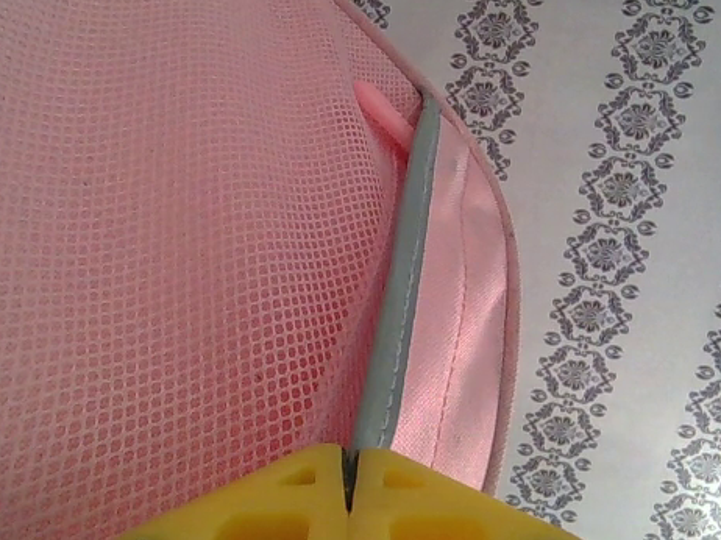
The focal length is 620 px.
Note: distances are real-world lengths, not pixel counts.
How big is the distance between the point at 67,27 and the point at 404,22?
0.47 m

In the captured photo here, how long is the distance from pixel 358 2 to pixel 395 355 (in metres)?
0.52

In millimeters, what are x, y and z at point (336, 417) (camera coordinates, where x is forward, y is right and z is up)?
(121, -5, -29)

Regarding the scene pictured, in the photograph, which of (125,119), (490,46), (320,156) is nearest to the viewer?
(125,119)

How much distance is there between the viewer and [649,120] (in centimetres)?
52.6

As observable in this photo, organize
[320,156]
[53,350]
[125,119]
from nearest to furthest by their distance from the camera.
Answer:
[53,350]
[125,119]
[320,156]

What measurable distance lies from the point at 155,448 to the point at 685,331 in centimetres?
55.7

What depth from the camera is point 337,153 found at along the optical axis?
158mm

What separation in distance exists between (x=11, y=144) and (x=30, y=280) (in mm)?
28

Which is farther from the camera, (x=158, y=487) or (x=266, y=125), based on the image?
(x=266, y=125)

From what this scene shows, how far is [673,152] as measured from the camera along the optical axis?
1.730ft

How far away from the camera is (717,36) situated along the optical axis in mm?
500

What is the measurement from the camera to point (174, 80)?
0.463ft

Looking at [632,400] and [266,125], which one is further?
[632,400]

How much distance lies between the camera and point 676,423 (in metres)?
0.58

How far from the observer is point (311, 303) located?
134 mm

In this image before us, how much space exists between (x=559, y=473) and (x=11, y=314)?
607 mm

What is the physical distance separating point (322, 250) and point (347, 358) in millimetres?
27

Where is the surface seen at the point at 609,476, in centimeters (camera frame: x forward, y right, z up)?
(60.6, 24.2, -20.1)

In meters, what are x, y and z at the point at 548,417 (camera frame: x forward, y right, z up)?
(0.608, 0.184, -0.144)

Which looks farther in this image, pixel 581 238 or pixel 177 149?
pixel 581 238

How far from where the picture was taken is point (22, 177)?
0.12 meters

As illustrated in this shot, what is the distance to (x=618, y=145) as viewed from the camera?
0.54 m
